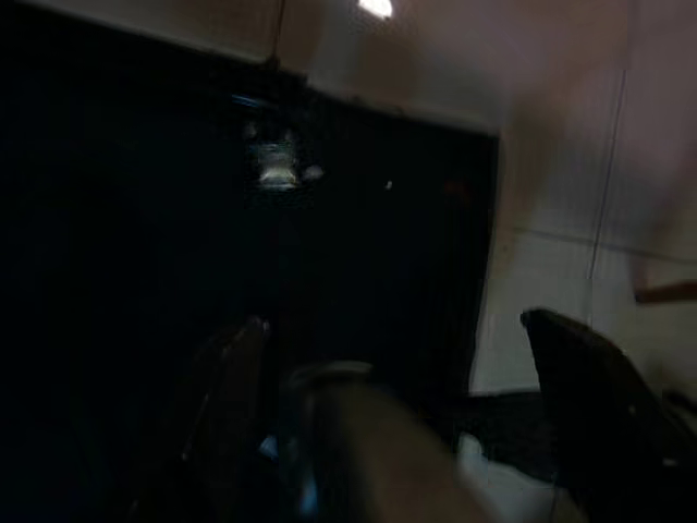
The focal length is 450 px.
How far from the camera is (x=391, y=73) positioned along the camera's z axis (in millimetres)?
551

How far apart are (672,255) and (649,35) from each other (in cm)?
38.8

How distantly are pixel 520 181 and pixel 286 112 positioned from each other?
0.355 m

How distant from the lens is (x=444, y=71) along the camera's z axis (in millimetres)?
573

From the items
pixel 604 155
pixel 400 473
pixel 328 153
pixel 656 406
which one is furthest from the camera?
pixel 604 155

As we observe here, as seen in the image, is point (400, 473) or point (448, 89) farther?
point (448, 89)

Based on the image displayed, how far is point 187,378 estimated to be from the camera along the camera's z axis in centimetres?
8.1

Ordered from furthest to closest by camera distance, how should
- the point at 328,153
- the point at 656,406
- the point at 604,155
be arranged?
the point at 604,155 → the point at 328,153 → the point at 656,406

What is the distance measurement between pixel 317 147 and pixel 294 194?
61 mm

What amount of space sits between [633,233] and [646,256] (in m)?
0.056

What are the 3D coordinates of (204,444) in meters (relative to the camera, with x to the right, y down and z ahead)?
(-0.024, 0.030, 0.073)

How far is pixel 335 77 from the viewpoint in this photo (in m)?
0.528

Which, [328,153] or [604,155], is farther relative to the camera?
[604,155]

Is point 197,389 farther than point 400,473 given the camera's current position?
No

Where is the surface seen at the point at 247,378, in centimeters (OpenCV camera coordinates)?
(-2.3, 2.6, 9.6)

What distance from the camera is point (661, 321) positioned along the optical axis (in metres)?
0.813

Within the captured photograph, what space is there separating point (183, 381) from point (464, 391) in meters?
0.584

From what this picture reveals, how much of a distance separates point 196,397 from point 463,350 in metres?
0.564

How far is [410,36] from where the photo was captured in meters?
0.553

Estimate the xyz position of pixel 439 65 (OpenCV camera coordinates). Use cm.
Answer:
(11.1, -24.9, 57.0)

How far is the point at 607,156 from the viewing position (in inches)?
28.54

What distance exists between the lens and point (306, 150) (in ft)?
1.685

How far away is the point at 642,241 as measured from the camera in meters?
0.784
